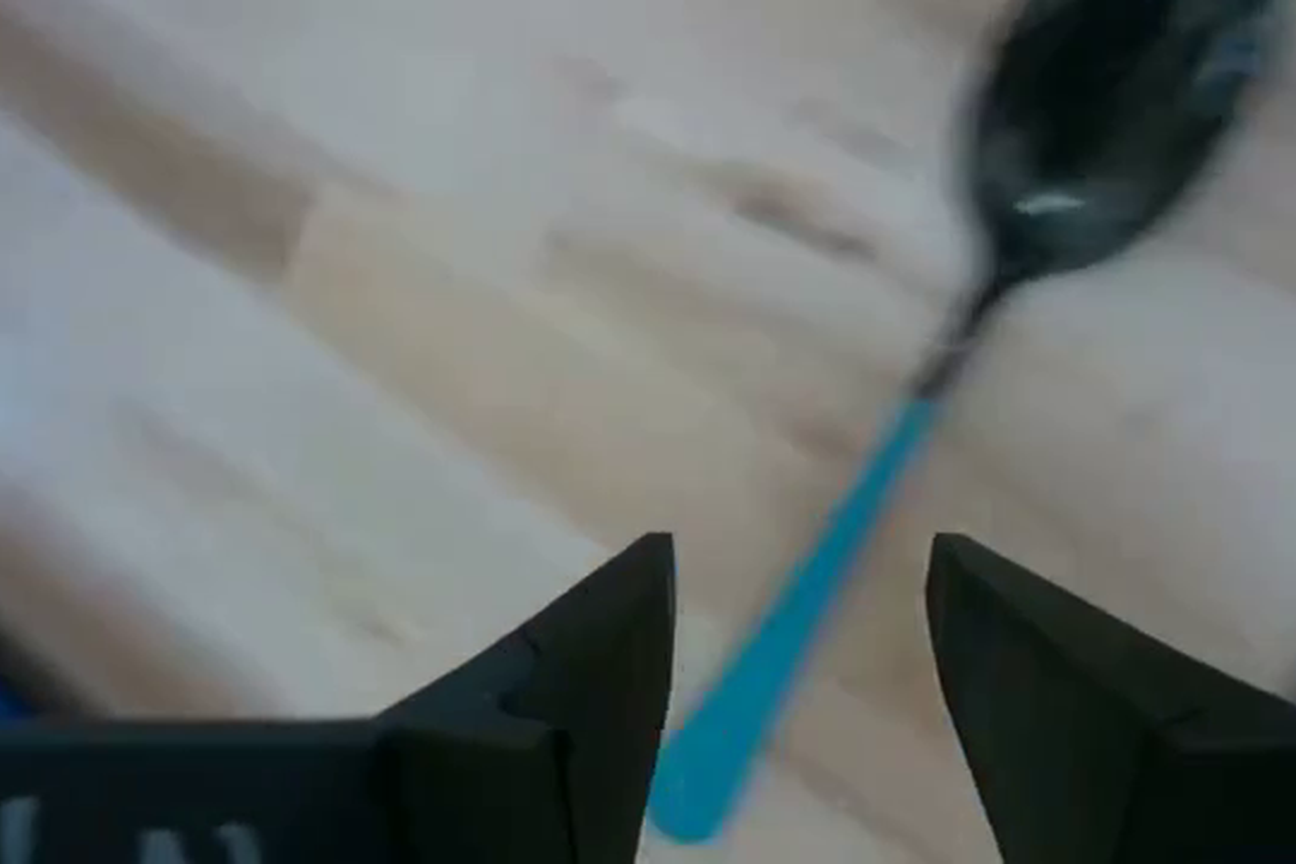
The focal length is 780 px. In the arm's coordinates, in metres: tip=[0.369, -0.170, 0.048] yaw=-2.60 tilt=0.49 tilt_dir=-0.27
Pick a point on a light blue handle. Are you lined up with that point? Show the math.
Light blue handle: at (783, 634)
Going straight down, the gripper lands at: (874, 526)
Offset right in the image ~ -0.020 m
Offset up in the image ~ -0.024 m
Image right, in the arm's axes = (cos(yaw), sin(yaw)) = (cos(-2.60), sin(-2.60)) = (-0.857, -0.516)
Image up, in the arm's axes = (-sin(yaw), cos(yaw)) = (0.516, -0.857)
Move = offset right * image right + offset up * image up = -0.020 * (-0.857, -0.516) + (-0.024) * (0.516, -0.857) = (0.005, 0.031) m
New position = tip + move = (0.369, -0.170) + (0.005, 0.031) = (0.374, -0.139) m
Distance to move = sqrt(0.005**2 + 0.031**2) = 0.031 m
Lined up (within 0.02 m)? 0.031 >= 0.02, so no
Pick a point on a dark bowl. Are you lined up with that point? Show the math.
Dark bowl: at (1107, 109)
Going straight down, the gripper lands at: (874, 526)
Offset right in the image ~ 0.042 m
Offset up in the image ~ 0.075 m
Image right, in the arm's axes = (cos(yaw), sin(yaw)) = (cos(-2.60), sin(-2.60)) = (-0.857, -0.516)
Image up, in the arm's axes = (-sin(yaw), cos(yaw)) = (0.516, -0.857)
Move = offset right * image right + offset up * image up = 0.042 * (-0.857, -0.516) + 0.075 * (0.516, -0.857) = (0.003, -0.086) m
New position = tip + move = (0.369, -0.170) + (0.003, -0.086) = (0.372, -0.256) m
Distance to move = sqrt(0.003**2 + (-0.086)**2) = 0.086 m
Lined up (within 0.02 m)? 0.086 >= 0.02, so no
